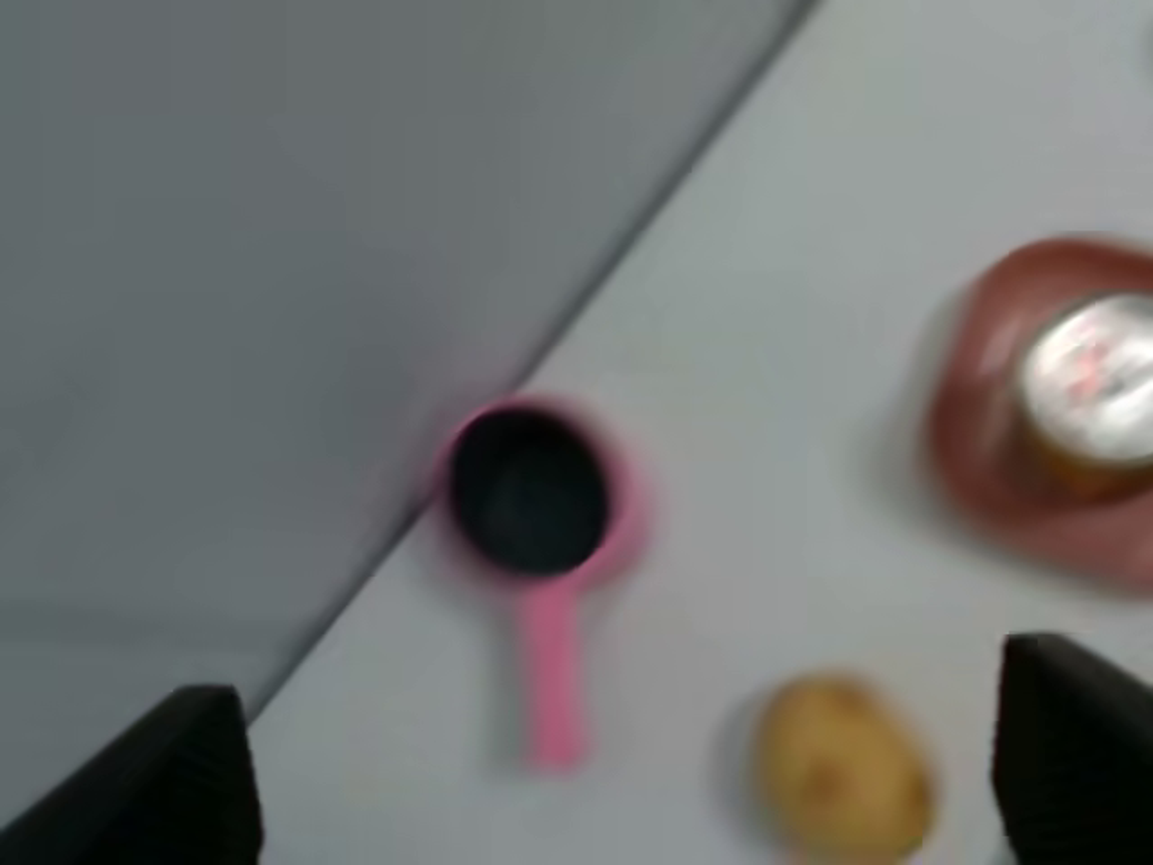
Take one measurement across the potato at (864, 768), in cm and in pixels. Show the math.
Actual size ≈ 6.6 cm
Edges: (752, 768), (930, 768)
Size in pixels = 930 − 752 = 178 px
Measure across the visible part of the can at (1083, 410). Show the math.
Actual size ≈ 7.8 cm
Edges: (1083, 303), (1083, 498)
Size in pixels = 498 − 303 = 195 px
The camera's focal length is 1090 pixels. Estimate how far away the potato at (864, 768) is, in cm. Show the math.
Distance from the camera = focal length × actual size ÷ size in pixels = 1090 × 6.6 ÷ 178 = 40.4 cm
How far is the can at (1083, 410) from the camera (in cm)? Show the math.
Distance from the camera = focal length × actual size ÷ size in pixels = 1090 × 7.8 ÷ 195 = 43.6 cm
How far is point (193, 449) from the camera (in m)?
0.401
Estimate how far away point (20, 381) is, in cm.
32.6
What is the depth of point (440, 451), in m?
0.524
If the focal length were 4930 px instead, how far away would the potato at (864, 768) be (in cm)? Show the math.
Distance from the camera = focal length × actual size ÷ size in pixels = 4930 × 6.6 ÷ 178 = 182.8 cm
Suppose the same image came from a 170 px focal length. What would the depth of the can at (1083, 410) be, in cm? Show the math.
Distance from the camera = focal length × actual size ÷ size in pixels = 170 × 7.8 ÷ 195 = 6.8 cm
